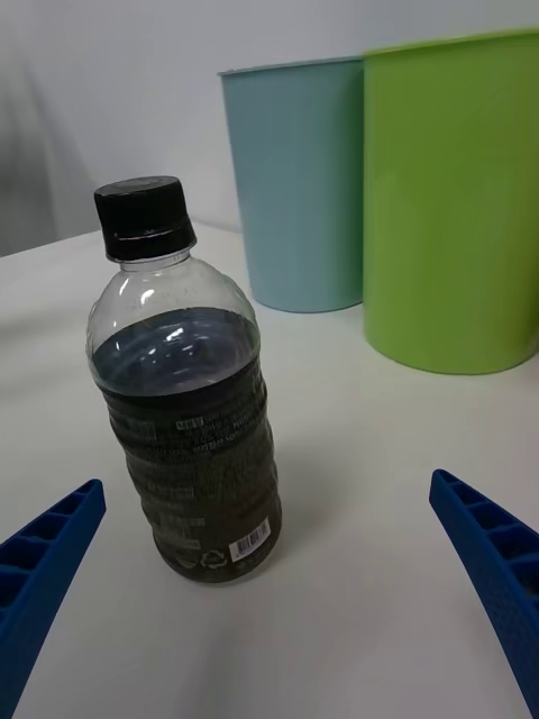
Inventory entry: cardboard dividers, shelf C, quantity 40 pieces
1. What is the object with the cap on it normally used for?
Holding a drink
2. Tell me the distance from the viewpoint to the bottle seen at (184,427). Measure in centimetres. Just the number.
16.3
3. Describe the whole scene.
A clear plastic bottle with a black cap and dark contents stands on a white surface. Behind it are a light blue container and a green container, near a pale wall. Two blue gripper fingers reach in from the lower left and right edges.
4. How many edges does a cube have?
Twelve edges
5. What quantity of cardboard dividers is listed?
The entry lists 40 pieces.
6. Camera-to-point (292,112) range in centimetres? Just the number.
35.2
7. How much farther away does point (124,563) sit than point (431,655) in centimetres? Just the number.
5.2
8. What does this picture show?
It shows a capped plastic bottle on a white surface between two blue gripper fingers, with a blue and a green container behind it.
